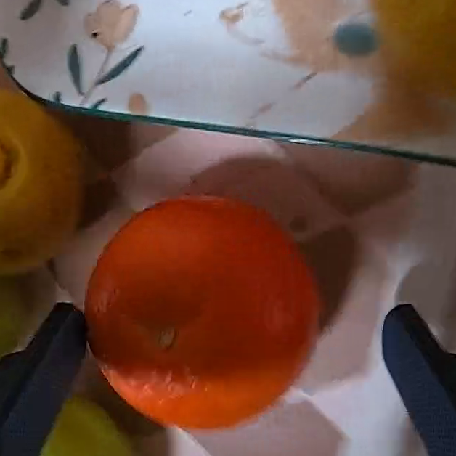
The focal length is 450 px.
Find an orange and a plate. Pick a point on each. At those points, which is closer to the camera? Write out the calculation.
Orange: pixel (201, 298), depth ~ 9.7 cm
Plate: pixel (221, 9), depth ~ 13.4 cm
Depths: 9.7 < 13.4
Closer to the camera: orange
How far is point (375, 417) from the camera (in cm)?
13.1
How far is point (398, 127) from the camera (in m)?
0.104
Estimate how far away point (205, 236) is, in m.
0.103
